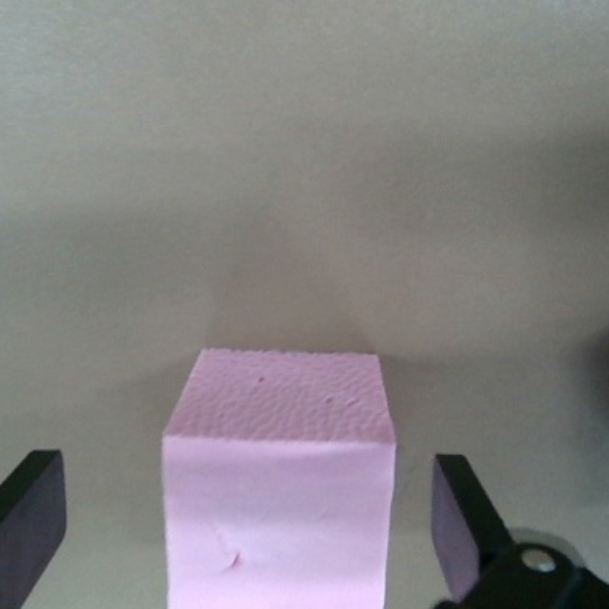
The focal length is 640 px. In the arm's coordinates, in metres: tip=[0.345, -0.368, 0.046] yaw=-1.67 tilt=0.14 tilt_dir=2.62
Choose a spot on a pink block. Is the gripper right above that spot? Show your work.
Pink block: pixel (279, 439)
Where the gripper would land: (247, 490)
Error right in the image: about 0.008 m
Error up in the image: about 0.016 m
Image right, in the arm's axes = (cos(yaw), sin(yaw)) = (cos(-1.67), sin(-1.67)) = (-0.099, -0.995)
Image up, in the arm's axes = (-sin(yaw), cos(yaw)) = (0.995, -0.099)
Move = error right * image right + error up * image up = 0.008 * (-0.099, -0.995) + 0.016 * (0.995, -0.099) = (0.015, -0.010) m
Target = tip + move = (0.345, -0.368) + (0.015, -0.010) = (0.360, -0.378) m
Distance to move = sqrt(0.015^2 + (-0.010)^2) = 0.018 m
Lined up (within 0.02 m)? 0.018 < 0.02, so yes
